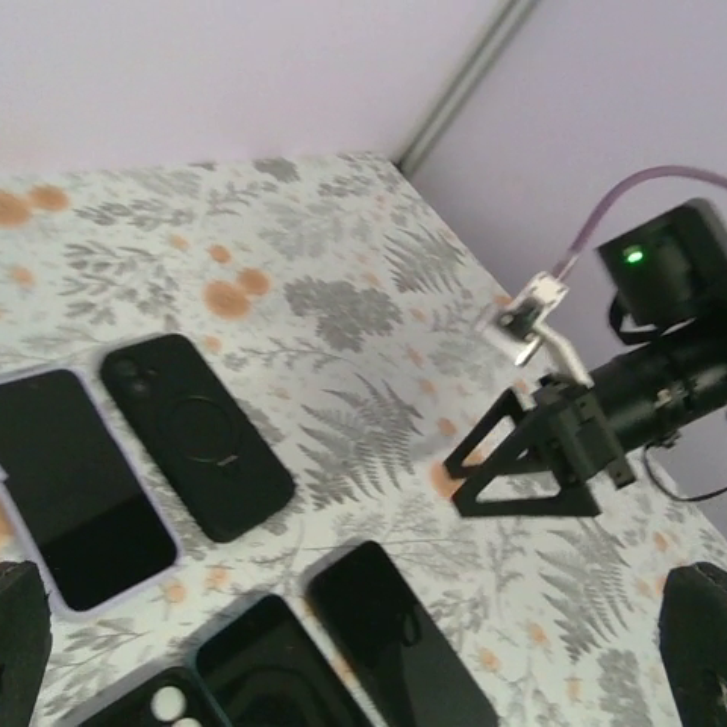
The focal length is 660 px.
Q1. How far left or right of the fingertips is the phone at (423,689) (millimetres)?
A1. 46 mm right

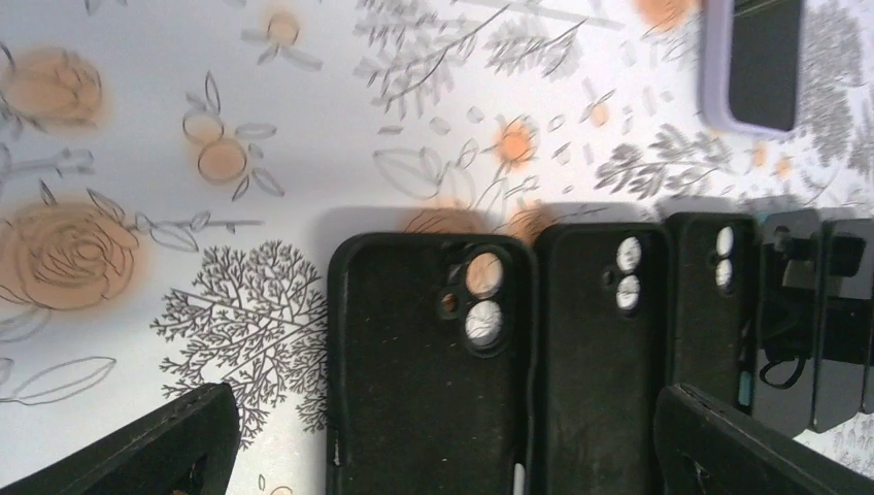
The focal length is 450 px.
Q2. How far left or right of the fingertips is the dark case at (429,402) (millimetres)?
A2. 6 mm left

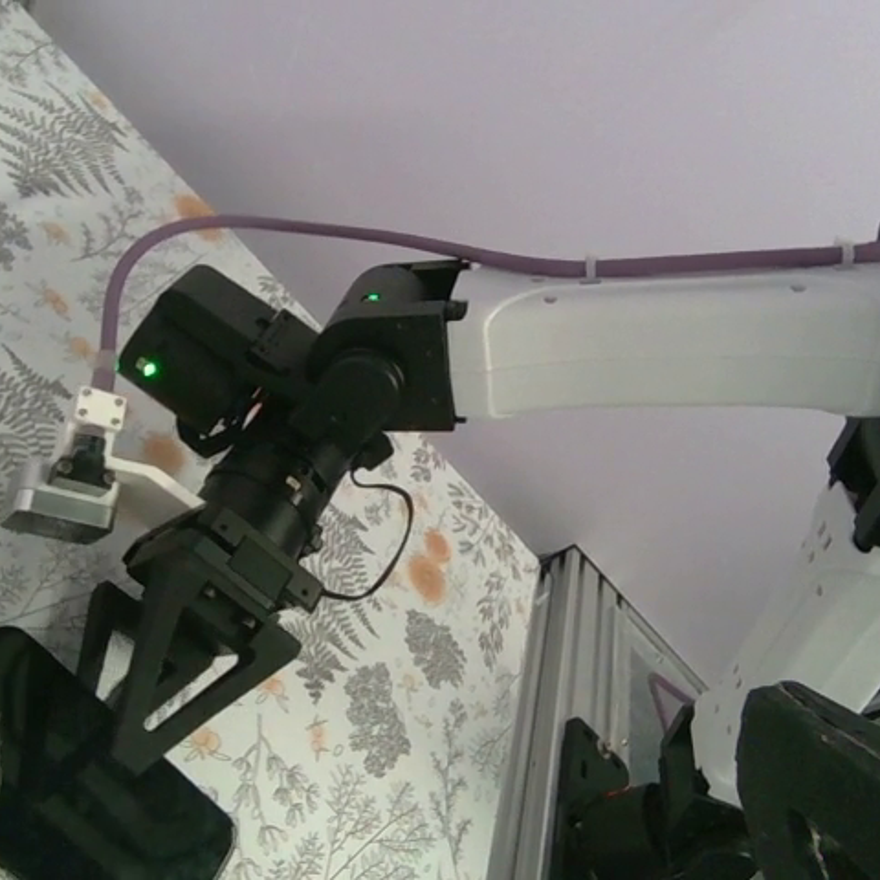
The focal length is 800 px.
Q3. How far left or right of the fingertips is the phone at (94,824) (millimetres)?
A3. 113 mm left

